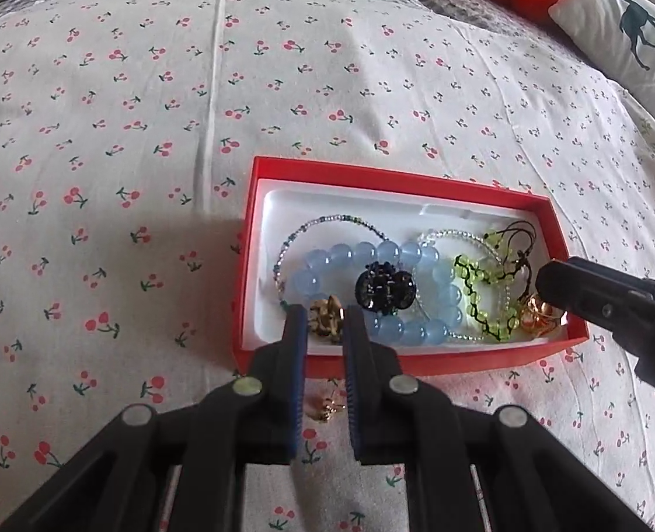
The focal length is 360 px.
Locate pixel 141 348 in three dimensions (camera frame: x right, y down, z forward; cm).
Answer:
(-9.0, 4.3, 15.6)

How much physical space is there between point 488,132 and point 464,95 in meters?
0.046

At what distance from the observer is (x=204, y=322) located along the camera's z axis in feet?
0.568

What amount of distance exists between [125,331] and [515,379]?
0.727ft

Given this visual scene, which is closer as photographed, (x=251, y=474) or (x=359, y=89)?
(x=251, y=474)

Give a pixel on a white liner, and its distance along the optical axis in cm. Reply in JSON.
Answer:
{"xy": [396, 208], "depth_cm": 18.2}

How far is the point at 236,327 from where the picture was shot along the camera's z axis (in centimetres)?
12.7

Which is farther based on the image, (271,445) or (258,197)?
(258,197)

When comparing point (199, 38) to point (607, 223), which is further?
point (607, 223)

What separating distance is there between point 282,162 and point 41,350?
0.159m

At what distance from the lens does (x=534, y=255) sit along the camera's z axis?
7.47 inches

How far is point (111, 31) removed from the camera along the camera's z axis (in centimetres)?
22.9

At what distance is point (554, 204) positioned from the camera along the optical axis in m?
0.276

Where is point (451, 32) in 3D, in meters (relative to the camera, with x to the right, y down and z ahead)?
(0.154, -0.278, 0.351)

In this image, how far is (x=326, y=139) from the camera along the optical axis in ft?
0.799

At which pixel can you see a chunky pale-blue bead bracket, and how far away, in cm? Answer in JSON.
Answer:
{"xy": [426, 292], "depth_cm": 16.7}

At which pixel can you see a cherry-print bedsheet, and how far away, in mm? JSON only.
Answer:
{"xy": [104, 151], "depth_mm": 200}

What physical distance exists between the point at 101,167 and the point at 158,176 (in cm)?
4.2

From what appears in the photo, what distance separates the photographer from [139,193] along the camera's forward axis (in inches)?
7.64

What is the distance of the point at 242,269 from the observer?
0.448 ft

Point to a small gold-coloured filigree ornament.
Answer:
[327, 317]
